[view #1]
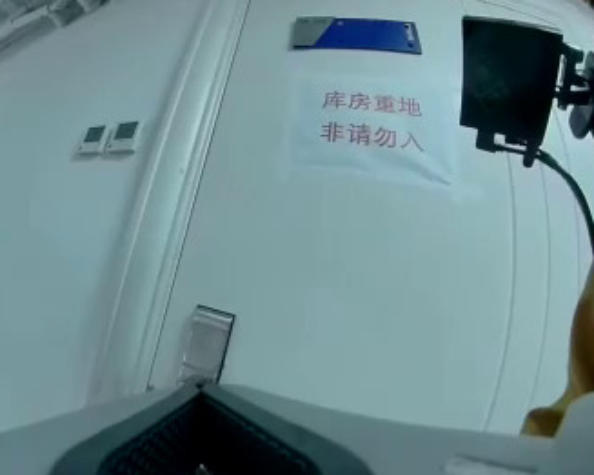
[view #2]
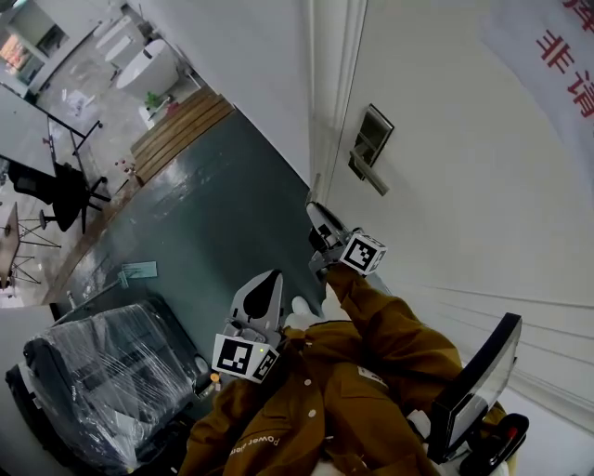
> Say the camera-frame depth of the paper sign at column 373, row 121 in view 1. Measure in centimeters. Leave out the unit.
52.8
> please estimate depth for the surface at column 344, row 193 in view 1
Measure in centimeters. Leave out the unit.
49.0
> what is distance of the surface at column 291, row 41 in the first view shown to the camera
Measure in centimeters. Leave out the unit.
60.2
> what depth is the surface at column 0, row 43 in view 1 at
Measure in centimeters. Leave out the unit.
84.4
